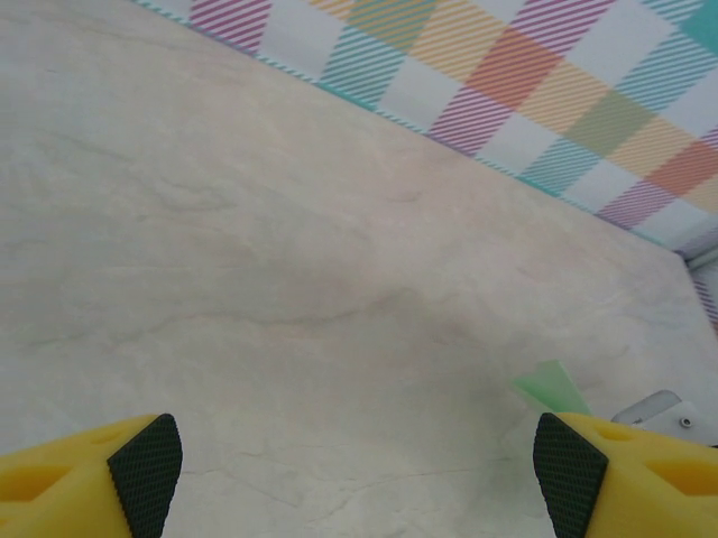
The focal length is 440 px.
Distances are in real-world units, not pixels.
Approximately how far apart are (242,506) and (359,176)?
363 mm

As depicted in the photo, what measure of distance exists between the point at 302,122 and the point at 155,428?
0.49 meters

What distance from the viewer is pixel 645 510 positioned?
6.0 centimetres

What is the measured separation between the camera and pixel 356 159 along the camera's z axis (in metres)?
0.54

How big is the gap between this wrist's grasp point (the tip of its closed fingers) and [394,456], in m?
0.30

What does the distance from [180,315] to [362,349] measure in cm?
16.1

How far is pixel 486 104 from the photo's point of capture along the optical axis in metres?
0.61

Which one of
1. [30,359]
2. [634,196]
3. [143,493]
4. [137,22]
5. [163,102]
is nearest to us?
[143,493]

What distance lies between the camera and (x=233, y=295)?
375 mm

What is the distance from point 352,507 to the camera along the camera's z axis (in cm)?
32.9

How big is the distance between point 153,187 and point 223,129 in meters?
0.11

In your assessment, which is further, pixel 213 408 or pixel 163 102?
pixel 163 102

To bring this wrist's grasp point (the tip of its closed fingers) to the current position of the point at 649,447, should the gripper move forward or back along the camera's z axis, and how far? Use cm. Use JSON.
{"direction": "back", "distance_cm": 2.2}

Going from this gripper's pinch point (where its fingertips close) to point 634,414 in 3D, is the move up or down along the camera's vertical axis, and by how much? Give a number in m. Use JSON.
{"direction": "down", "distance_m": 0.048}

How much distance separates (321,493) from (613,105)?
61.4 cm

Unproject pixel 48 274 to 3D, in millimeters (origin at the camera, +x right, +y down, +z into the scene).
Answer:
(-222, 3, 318)

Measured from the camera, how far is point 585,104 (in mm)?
601

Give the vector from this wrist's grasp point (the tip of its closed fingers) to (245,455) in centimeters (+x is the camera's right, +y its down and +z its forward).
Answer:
(-7.8, 9.8, 22.2)

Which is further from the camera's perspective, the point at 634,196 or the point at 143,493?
the point at 634,196

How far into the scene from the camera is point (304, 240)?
1.437 feet

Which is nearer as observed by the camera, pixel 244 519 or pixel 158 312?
pixel 244 519

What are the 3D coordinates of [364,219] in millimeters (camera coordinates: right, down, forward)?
(13, -57, 489)

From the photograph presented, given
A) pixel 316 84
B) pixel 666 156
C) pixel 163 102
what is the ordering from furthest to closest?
pixel 666 156 → pixel 316 84 → pixel 163 102

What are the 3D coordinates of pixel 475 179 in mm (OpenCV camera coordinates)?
(176, -130, 631)

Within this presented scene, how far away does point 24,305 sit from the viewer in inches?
11.86

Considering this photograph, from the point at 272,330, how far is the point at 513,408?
0.26 m

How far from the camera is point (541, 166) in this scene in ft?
2.26
